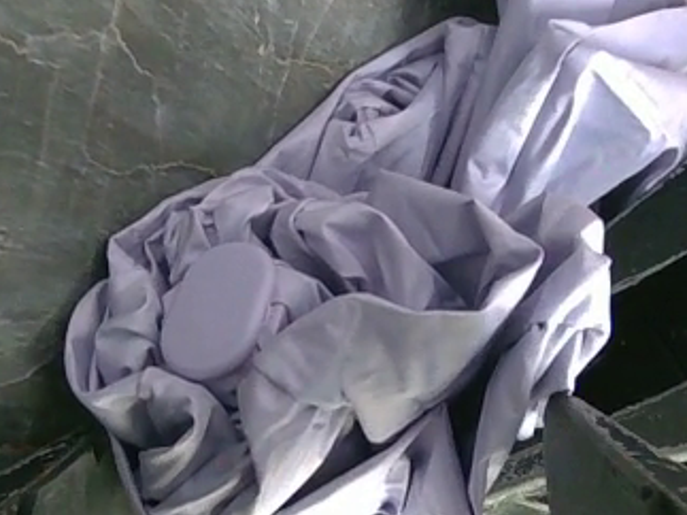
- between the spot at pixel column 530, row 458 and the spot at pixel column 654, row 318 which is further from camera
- the spot at pixel column 654, row 318
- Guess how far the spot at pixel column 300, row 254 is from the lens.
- 14.4 cm
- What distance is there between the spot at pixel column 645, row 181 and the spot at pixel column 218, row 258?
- 11.0 cm
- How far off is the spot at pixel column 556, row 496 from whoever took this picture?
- 13.5 cm
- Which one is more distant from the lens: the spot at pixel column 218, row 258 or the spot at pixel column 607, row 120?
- the spot at pixel column 607, row 120
